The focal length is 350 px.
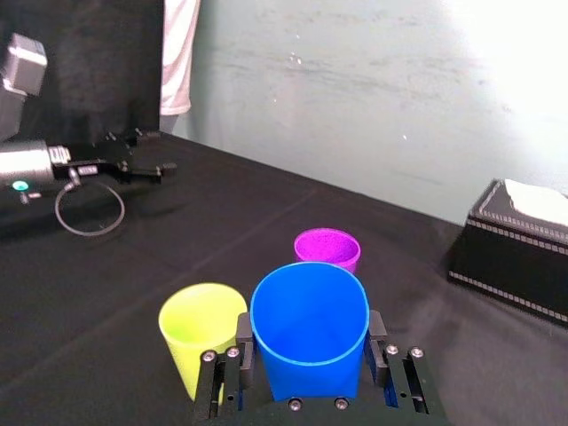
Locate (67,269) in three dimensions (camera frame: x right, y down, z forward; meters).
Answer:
(-0.269, 0.062, 0.425)

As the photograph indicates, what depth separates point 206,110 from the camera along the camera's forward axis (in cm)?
121.6

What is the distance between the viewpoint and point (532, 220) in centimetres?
36.7

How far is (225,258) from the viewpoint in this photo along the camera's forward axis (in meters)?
0.45

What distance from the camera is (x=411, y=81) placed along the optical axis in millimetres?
753

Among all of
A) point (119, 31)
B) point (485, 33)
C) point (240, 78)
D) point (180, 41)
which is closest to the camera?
point (485, 33)

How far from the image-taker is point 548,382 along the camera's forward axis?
304 mm

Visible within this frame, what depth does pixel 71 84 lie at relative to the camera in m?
0.77

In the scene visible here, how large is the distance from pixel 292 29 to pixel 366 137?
1.108 feet

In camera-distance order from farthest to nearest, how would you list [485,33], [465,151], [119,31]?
1. [119,31]
2. [465,151]
3. [485,33]

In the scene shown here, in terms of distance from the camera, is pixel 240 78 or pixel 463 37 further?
pixel 240 78

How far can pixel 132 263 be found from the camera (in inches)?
17.30

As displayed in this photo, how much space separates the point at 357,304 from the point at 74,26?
87.0 centimetres

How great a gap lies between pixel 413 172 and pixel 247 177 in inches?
15.73

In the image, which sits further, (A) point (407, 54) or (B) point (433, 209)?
(B) point (433, 209)

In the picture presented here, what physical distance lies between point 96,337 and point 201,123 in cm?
103.9

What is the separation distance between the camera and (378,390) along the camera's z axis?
29.5 cm

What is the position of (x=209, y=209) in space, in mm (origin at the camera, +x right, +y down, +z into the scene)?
(-126, -14, 567)

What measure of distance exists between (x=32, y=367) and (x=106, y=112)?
27.92 inches

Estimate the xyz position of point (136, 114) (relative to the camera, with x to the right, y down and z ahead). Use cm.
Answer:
(-39.8, -27.3, 91.5)

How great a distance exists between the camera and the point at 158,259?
1.470 ft

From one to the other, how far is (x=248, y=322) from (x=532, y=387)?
11.08 inches

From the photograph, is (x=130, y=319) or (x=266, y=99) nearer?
(x=130, y=319)
